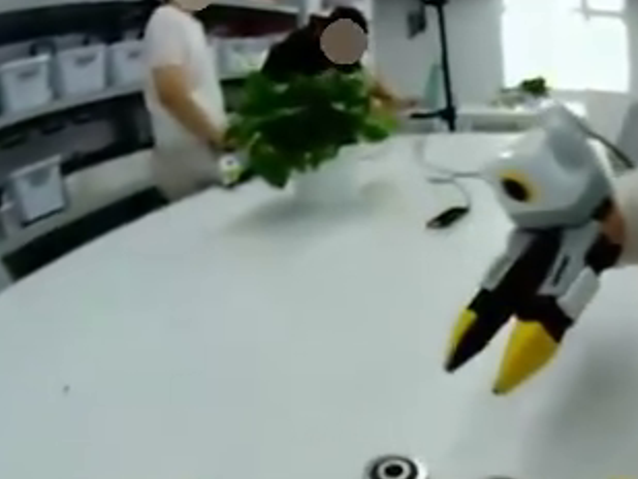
### Given the point at (409, 401) and the point at (139, 335), return the one farther from the camera. Reply in plain English.
The point at (139, 335) is more distant.

### Given the point at (498, 56) and the point at (265, 122), return the one farther from the camera. Reply in plain English.
The point at (498, 56) is more distant.

### Given the point at (259, 385) and the point at (605, 102), return the one farther from the camera. Reply in plain English.
The point at (605, 102) is more distant.

